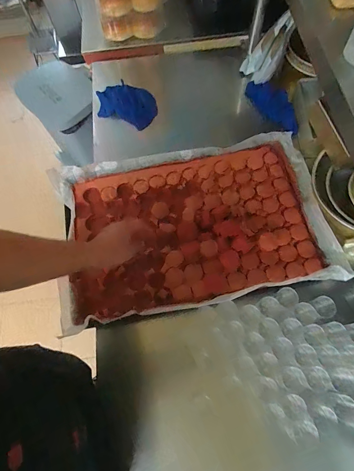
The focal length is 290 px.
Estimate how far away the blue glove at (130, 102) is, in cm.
89.0
